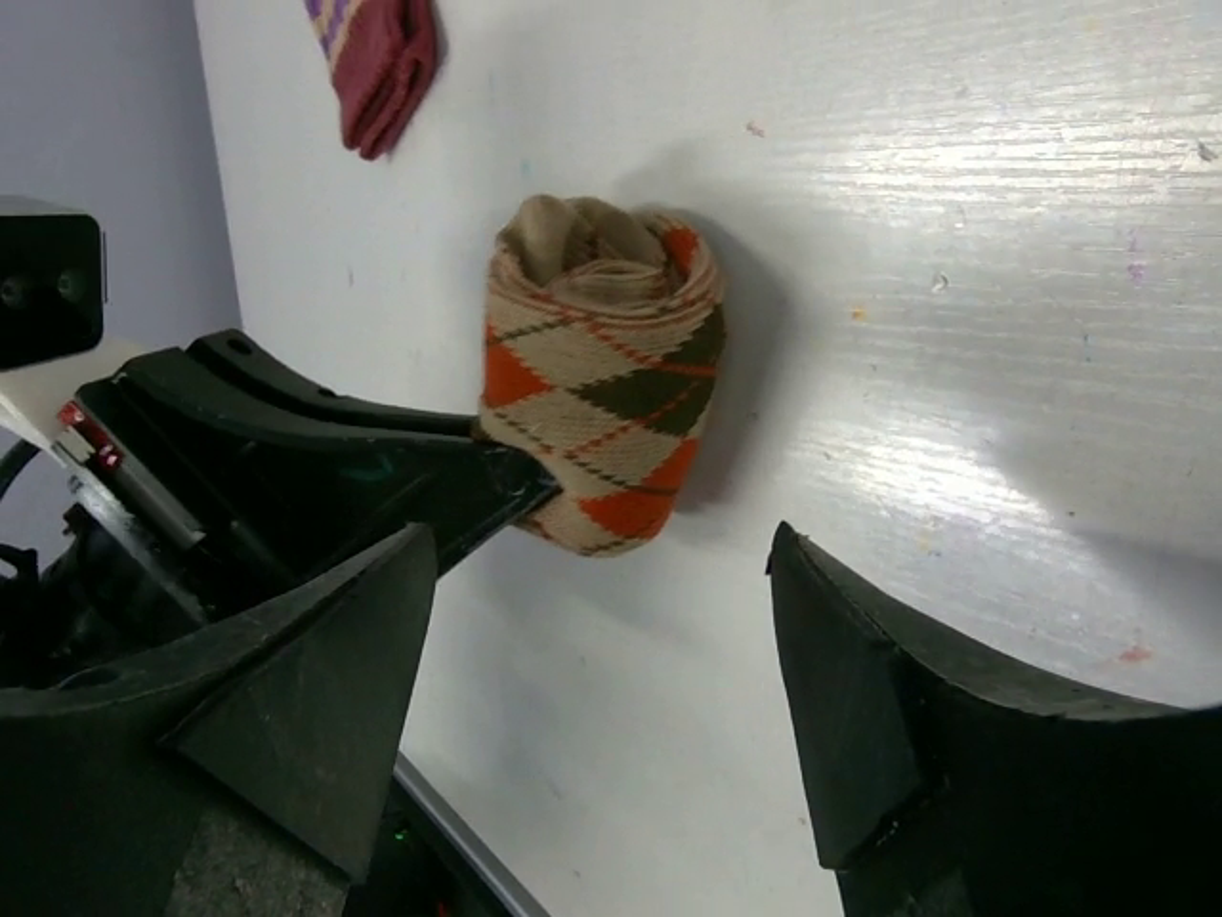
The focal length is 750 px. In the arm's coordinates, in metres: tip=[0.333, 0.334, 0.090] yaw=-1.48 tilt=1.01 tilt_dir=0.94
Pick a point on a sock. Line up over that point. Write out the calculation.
Sock: at (604, 339)
Going straight down, the gripper lands at: (834, 472)
Gap right in the image ≈ -0.033 m
Gap up in the image ≈ 0.035 m
Image right, in the arm's axes = (cos(yaw), sin(yaw)) = (cos(-1.48), sin(-1.48)) = (0.091, -0.996)
Image up, in the arm's axes = (-sin(yaw), cos(yaw)) = (0.996, 0.091)
Move = gap right * image right + gap up * image up = -0.033 * (0.091, -0.996) + 0.035 * (0.996, 0.091) = (0.032, 0.036) m
Goal = tip + move = (0.333, 0.334) + (0.032, 0.036) = (0.365, 0.370) m
Length of the move = sqrt(0.032^2 + 0.036^2) = 0.048 m
Lined up to begin with (within 0.02 m)? 0.048 >= 0.02, so no
